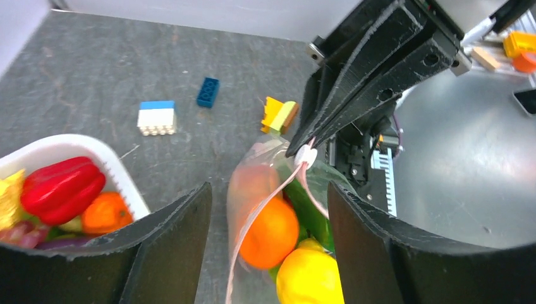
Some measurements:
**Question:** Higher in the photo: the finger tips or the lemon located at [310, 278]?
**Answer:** The finger tips

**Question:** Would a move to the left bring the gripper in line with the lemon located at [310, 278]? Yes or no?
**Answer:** No

